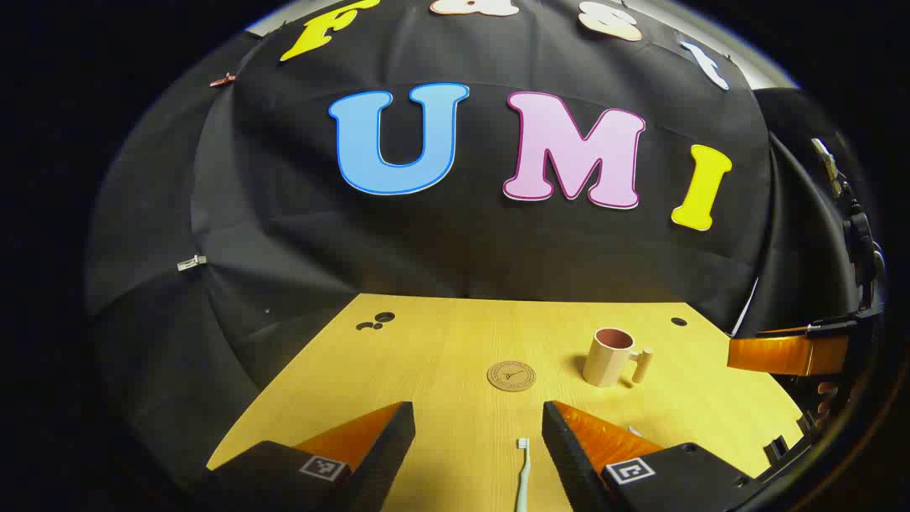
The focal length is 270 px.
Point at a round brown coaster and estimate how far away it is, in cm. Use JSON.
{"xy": [511, 375], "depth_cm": 46.7}
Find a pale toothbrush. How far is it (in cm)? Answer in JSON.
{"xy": [523, 486], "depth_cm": 24.5}
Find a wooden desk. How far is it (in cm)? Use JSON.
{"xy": [449, 357], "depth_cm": 51.5}
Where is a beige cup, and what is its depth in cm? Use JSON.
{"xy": [610, 357], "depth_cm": 40.5}
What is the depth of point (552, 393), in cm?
42.5
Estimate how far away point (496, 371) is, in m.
0.48
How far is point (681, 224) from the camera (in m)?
0.61
